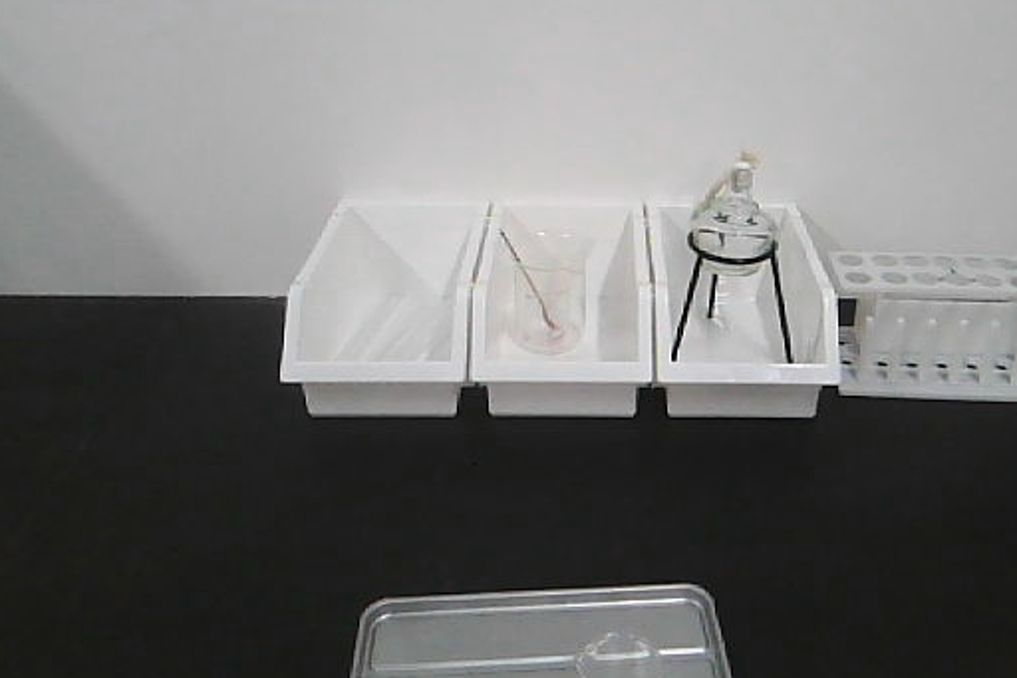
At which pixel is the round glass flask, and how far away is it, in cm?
(735, 233), 90.6 cm
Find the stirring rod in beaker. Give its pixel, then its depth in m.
(541, 301), 0.988 m
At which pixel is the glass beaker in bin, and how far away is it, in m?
(549, 261), 1.015 m
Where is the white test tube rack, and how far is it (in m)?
(938, 325), 0.925 m
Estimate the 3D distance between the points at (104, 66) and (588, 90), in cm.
47.6
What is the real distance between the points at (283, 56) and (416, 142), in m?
0.151
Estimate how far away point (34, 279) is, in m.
1.047
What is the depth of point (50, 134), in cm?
98.3
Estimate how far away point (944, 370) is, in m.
0.919
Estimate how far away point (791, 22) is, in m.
0.928
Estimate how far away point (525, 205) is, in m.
1.004
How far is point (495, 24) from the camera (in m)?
0.936
